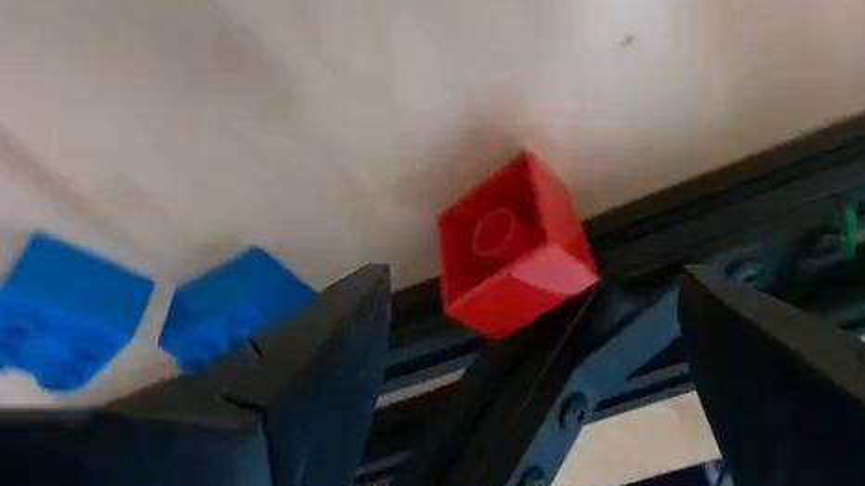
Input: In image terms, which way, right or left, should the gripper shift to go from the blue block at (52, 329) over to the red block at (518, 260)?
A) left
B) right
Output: B) right
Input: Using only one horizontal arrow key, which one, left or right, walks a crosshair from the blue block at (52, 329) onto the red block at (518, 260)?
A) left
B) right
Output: B) right
